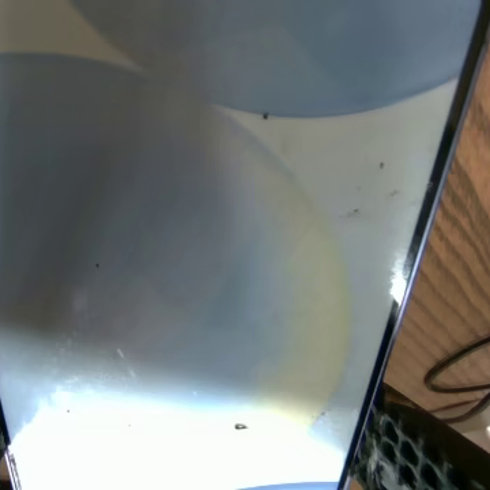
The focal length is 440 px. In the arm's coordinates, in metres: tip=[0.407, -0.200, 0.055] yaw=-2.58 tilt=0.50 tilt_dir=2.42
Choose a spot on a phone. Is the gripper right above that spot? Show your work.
Phone: at (191, 149)
Going straight down, the gripper lands at: (183, 402)
Offset right in the picture ≈ 0.005 m
Offset up in the picture ≈ 0.053 m
Picture right, in the arm's axes = (cos(yaw), sin(yaw)) = (cos(-2.58), sin(-2.58)) = (-0.846, -0.533)
Picture up, in the arm's axes = (-sin(yaw), cos(yaw)) = (0.533, -0.846)
Move = offset right × picture right + offset up × picture up = 0.005 × (-0.846, -0.533) + 0.053 × (0.533, -0.846) = (0.024, -0.048) m
New position = tip + move = (0.407, -0.200) + (0.024, -0.048) = (0.431, -0.248) m
Distance to move = √(0.024² + (-0.048)²) = 0.054 m
Lined up (within 0.02 m)? 0.054 ≥ 0.02, so no
